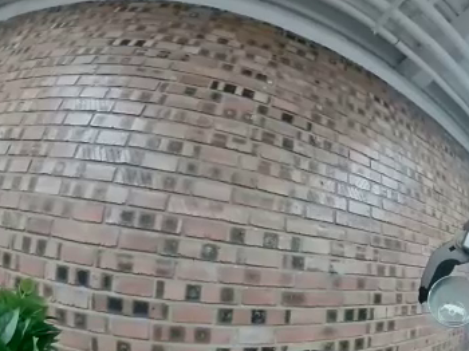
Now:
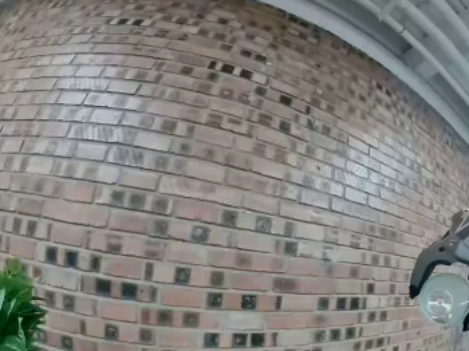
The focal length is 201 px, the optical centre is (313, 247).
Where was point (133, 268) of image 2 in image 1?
[144, 286]
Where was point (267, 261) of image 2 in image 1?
[275, 276]
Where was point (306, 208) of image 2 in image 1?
[311, 223]
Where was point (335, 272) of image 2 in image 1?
[342, 284]
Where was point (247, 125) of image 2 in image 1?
[251, 144]
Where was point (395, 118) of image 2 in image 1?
[394, 129]
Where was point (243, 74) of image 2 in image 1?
[245, 93]
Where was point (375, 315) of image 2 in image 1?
[383, 325]
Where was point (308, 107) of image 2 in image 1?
[310, 124]
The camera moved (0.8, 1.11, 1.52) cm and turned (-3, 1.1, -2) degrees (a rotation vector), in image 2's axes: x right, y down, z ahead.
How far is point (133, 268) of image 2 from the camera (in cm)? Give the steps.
Same point in image 1: (144, 286)
Lens distortion: too large to triangulate
Estimated depth: about 42.7 cm
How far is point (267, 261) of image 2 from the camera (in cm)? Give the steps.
Same point in image 1: (275, 276)
Lens distortion: small
With the camera's turn undone = (275, 276) rotated by (3, -1.1, 2) degrees = (270, 264)
Disparity in x = 270 - 267 = 3 px, too small to triangulate
Estimated depth: about 60.5 cm
